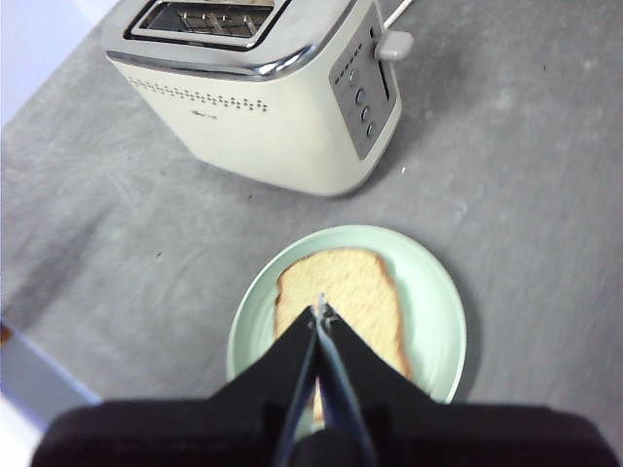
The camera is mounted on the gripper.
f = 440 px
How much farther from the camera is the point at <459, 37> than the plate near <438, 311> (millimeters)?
161 millimetres.
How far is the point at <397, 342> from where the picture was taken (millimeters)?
350 millimetres.
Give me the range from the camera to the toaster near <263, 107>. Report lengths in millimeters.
347 millimetres.
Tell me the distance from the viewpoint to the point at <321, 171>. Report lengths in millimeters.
408 millimetres.
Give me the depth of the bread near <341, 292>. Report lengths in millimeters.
386 millimetres.
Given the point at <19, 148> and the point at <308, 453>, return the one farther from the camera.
The point at <19, 148>.
